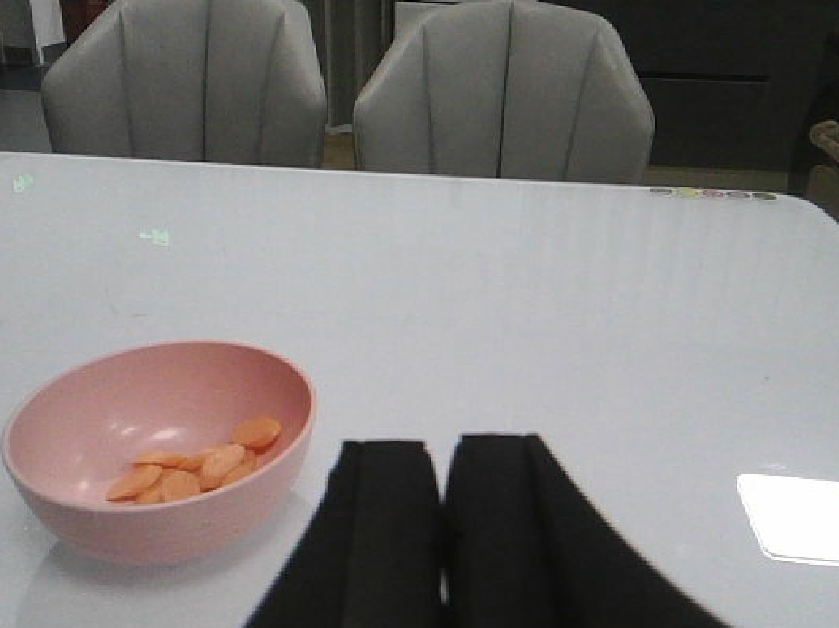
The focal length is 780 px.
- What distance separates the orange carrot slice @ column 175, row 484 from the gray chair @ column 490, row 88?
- around 1.053 meters
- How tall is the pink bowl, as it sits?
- around 0.061 meters
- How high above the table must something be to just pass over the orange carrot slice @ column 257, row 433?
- around 0.029 meters
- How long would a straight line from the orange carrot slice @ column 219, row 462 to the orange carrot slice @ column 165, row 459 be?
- around 0.030 meters
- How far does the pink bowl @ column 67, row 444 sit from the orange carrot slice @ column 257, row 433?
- around 0.087 meters
